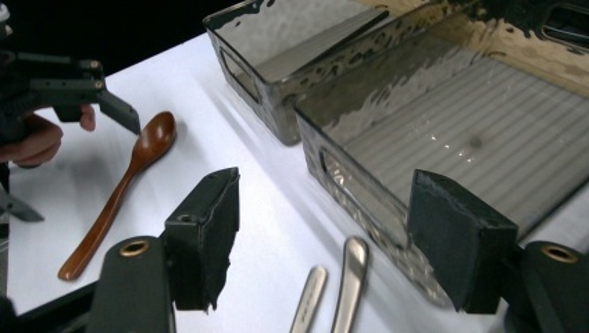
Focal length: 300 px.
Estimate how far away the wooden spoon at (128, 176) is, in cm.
27.1
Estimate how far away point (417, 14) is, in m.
0.27
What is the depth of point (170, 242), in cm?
6.6
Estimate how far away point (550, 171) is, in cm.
22.8
